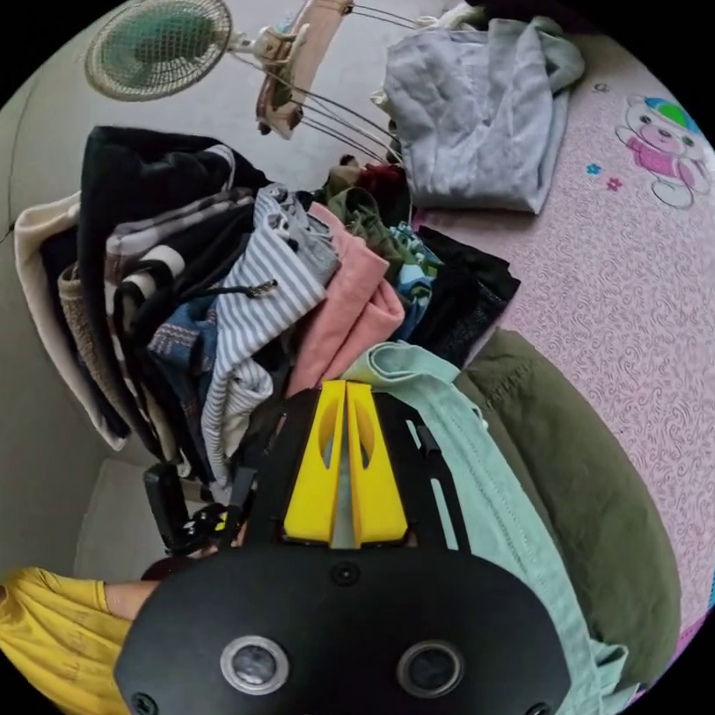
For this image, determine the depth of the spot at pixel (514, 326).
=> 23.9 cm
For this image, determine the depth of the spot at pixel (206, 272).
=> 20.8 cm
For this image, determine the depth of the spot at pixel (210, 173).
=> 23.2 cm
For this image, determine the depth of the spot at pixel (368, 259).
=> 18.2 cm
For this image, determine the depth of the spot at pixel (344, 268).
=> 19.6 cm
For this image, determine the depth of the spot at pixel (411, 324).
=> 24.7 cm
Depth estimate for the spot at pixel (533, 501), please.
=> 12.9 cm
